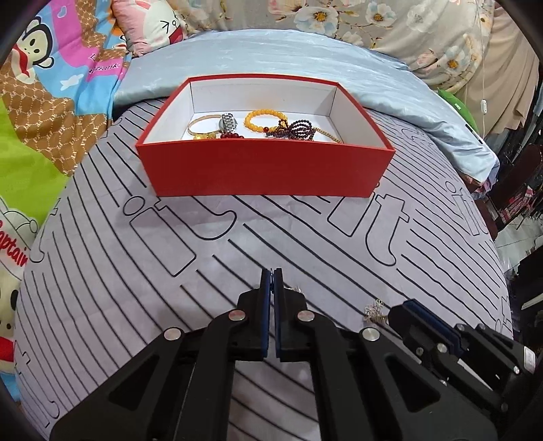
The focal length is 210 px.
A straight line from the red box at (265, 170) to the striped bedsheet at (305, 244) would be 7.2 centimeters long.
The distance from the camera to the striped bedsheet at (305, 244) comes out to 17.6 centimeters.
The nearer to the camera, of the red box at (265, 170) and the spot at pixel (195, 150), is the spot at pixel (195, 150).
